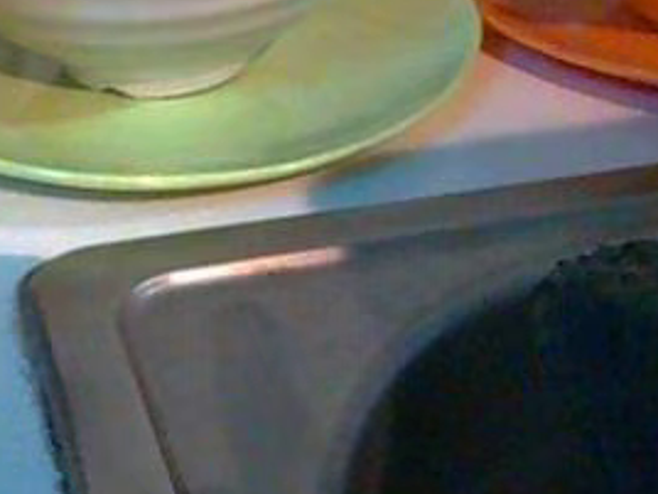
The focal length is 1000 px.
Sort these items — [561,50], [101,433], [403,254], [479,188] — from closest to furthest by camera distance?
[101,433] → [403,254] → [479,188] → [561,50]

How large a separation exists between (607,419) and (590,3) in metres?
0.34

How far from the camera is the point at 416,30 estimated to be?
35.2 centimetres

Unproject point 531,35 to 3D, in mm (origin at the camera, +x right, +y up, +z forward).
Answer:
(74, 79, 380)

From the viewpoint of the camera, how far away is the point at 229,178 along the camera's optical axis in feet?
0.88

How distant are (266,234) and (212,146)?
0.138 feet

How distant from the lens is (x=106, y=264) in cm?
24.3

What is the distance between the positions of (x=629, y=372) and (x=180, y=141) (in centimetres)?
21.2

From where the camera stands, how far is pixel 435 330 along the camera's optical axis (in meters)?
0.24

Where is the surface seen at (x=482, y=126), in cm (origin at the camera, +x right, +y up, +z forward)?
(4.8, 3.9, 32.9)

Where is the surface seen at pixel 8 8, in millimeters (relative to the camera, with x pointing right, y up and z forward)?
(-91, 68, 269)

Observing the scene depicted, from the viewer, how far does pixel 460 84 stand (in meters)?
0.32

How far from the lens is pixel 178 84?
0.30 m

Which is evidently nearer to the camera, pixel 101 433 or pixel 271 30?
pixel 101 433

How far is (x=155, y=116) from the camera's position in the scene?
11.87 inches

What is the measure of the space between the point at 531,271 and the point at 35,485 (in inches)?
5.38

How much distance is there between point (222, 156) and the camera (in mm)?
280

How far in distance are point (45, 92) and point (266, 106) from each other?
0.07 meters

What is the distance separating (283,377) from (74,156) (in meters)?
0.10

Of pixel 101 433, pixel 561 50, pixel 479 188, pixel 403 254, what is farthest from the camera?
pixel 561 50

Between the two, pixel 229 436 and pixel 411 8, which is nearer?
pixel 229 436

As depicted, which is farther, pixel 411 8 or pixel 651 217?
pixel 411 8

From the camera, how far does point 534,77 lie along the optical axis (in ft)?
1.20
